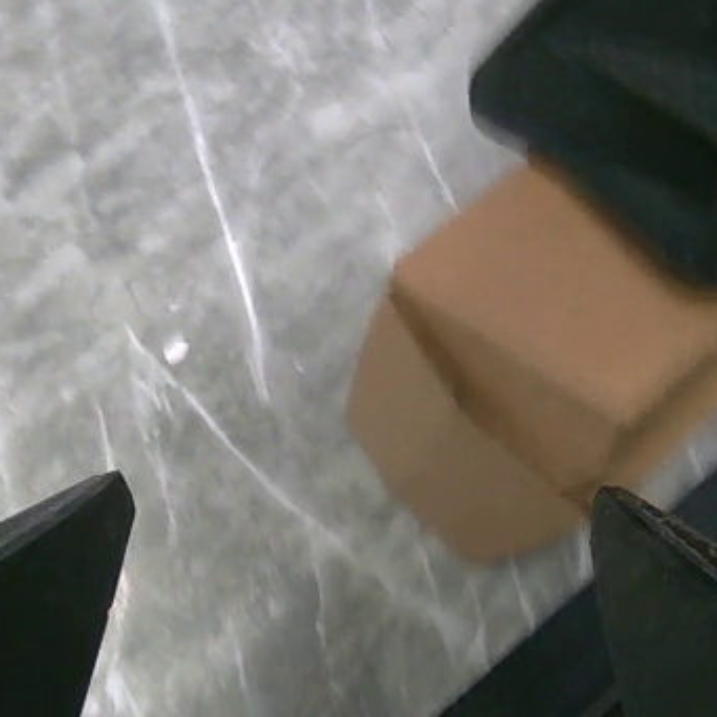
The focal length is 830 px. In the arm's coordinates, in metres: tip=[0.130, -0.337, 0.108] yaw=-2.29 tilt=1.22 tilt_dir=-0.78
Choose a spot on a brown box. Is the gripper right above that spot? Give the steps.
Brown box: pixel (535, 366)
Spot straight below the gripper: (320, 573)
Gap right in the picture ≈ 0.027 m
Gap up in the picture ≈ 0.019 m
Picture right, in the arm's axes = (cos(yaw), sin(yaw)) = (cos(-2.29), sin(-2.29)) = (-0.659, -0.752)
Picture up, in the arm's axes = (-sin(yaw), cos(yaw)) = (0.752, -0.659)
Move = gap right × picture right + gap up × picture up = 0.027 × (-0.659, -0.752) + 0.019 × (0.752, -0.659) = (-0.004, -0.033) m
New position = tip + move = (0.130, -0.337) + (-0.004, -0.033) = (0.126, -0.370) m
Length of the move = √((-0.004)² + (-0.033)²) = 0.033 m
Lined up (within 0.02 m)? 0.033 ≥ 0.02, so no
